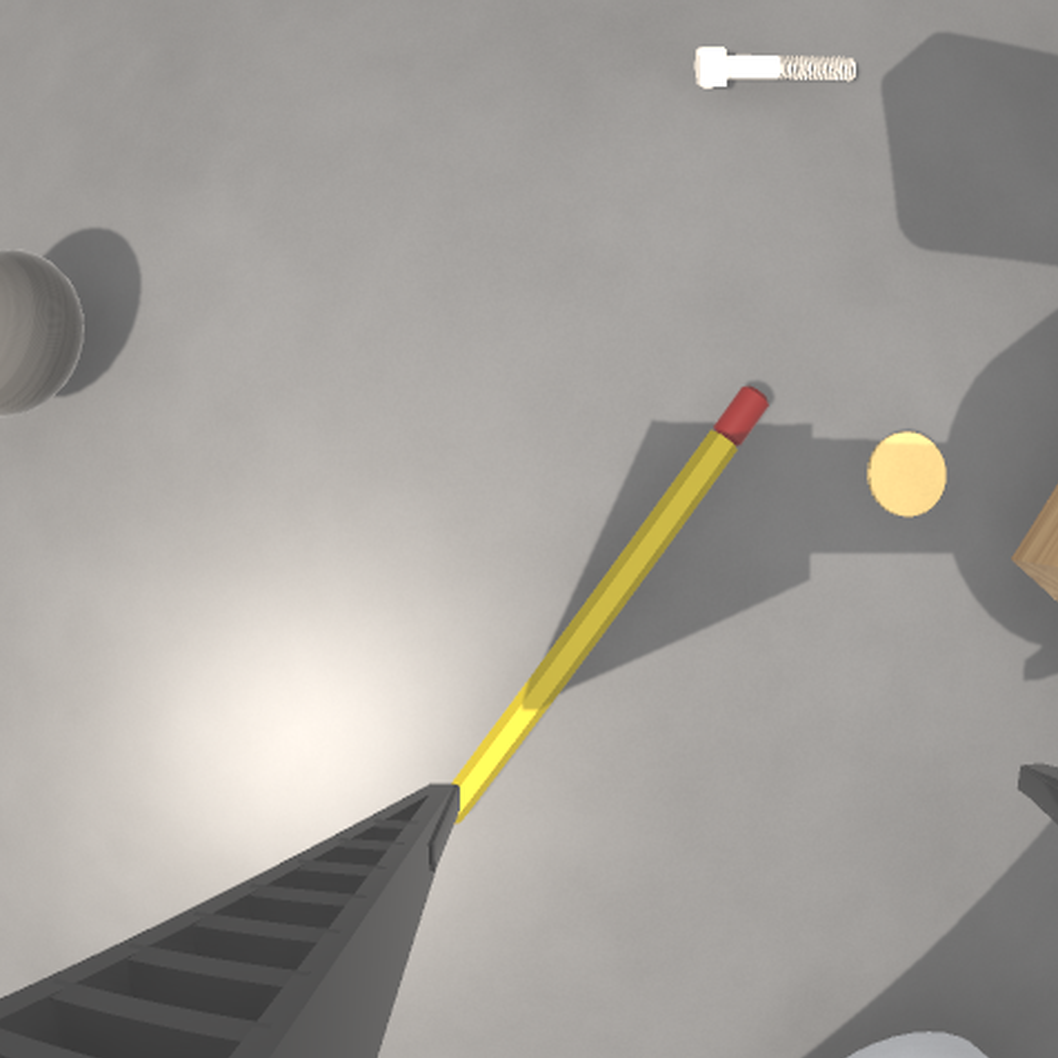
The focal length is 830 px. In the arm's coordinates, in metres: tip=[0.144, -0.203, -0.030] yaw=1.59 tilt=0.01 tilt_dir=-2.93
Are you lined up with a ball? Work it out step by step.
Ball: pixel (5, 332)
Going straight down, the gripper lands at: (724, 735)
Offset right in the picture ≈ -0.152 m
Offset up in the picture ≈ 0.089 m
Picture right, in the arm's axes = (cos(yaw), sin(yaw)) = (cos(1.59), sin(1.59)) = (-0.019, 1.000)
Picture up, in the arm's axes = (-sin(yaw), cos(yaw)) = (-1.000, -0.019)
Move = offset right × picture right + offset up × picture up = -0.152 × (-0.019, 1.000) + 0.089 × (-1.000, -0.019) = (-0.086, -0.154) m
Target = tip + move = (0.144, -0.203) + (-0.086, -0.154) = (0.058, -0.357) m
Distance to move = √((-0.086)² + (-0.154)²) = 0.176 m
Lined up (within 0.02 m)? 0.176 ≥ 0.02, so no
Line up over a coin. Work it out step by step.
Coin: pixel (905, 474)
Going straight down, the gripper lands at: (724, 735)
Offset right in the picture ≈ 0.040 m
Offset up in the picture ≈ 0.058 m
Picture right, in the arm's axes = (cos(yaw), sin(yaw)) = (cos(1.59), sin(1.59)) = (-0.019, 1.000)
Picture up, in the arm's axes = (-sin(yaw), cos(yaw)) = (-1.000, -0.019)
Move = offset right × picture right + offset up × picture up = 0.040 × (-0.019, 1.000) + 0.058 × (-1.000, -0.019) = (-0.059, 0.039) m
Target = tip + move = (0.144, -0.203) + (-0.059, 0.039) = (0.085, -0.164) m
Distance to move = √((-0.059)² + 0.039²) = 0.071 m
Lined up to begin with (within 0.02 m)? 0.071 ≥ 0.02, so no
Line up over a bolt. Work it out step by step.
Bolt: pixel (767, 67)
Going straight down, the gripper lands at: (724, 735)
Offset right in the picture ≈ 0.011 m
Offset up in the picture ≈ 0.151 m
Picture right, in the arm's axes = (cos(yaw), sin(yaw)) = (cos(1.59), sin(1.59)) = (-0.019, 1.000)
Picture up, in the arm's axes = (-sin(yaw), cos(yaw)) = (-1.000, -0.019)
Move = offset right × picture right + offset up × picture up = 0.011 × (-0.019, 1.000) + 0.151 × (-1.000, -0.019) = (-0.151, 0.008) m
Target = tip + move = (0.144, -0.203) + (-0.151, 0.008) = (-0.007, -0.195) m
Distance to move = √((-0.151)² + 0.008²) = 0.151 m
Lined up to begin with (within 0.02 m)? 0.151 ≥ 0.02, so no
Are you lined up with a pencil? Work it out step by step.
Pencil: pixel (610, 596)
Going straight down, the gripper lands at: (724, 735)
Offset right in the picture ≈ -0.025 m
Offset up in the picture ≈ 0.032 m
Picture right, in the arm's axes = (cos(yaw), sin(yaw)) = (cos(1.59), sin(1.59)) = (-0.019, 1.000)
Picture up, in the arm's axes = (-sin(yaw), cos(yaw)) = (-1.000, -0.019)
Move = offset right × picture right + offset up × picture up = -0.025 × (-0.019, 1.000) + 0.032 × (-1.000, -0.019) = (-0.032, -0.026) m
Target = tip + move = (0.144, -0.203) + (-0.032, -0.026) = (0.112, -0.229) m
Distance to move = √((-0.032)² + (-0.026)²) = 0.041 m
Lined up (within 0.02 m)? 0.041 ≥ 0.02, so no
